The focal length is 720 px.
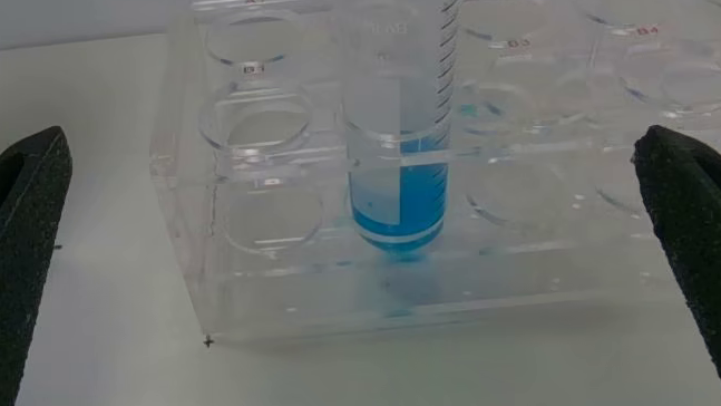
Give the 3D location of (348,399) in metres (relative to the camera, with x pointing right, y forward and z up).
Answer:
(-0.004, 0.218, -0.058)

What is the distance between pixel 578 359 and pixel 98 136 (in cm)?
21.1

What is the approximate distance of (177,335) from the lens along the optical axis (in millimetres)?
235

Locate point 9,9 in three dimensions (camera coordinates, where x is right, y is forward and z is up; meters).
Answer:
(-0.168, 0.326, 0.093)

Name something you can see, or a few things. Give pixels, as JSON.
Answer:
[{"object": "blue test tube", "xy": [399, 96]}]

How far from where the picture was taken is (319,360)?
227 millimetres

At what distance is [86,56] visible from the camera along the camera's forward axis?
1.111ft

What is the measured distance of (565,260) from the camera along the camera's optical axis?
0.244 meters

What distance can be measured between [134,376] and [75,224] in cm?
7.6

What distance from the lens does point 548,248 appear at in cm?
24.5

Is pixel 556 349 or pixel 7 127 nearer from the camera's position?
pixel 556 349

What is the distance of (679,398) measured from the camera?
0.706 feet

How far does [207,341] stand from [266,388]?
0.027 metres

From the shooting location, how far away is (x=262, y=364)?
22.7 cm

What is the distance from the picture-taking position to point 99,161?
29.6 cm

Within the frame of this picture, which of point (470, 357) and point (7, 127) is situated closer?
point (470, 357)

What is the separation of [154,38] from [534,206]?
203 mm

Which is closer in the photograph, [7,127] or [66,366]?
[66,366]
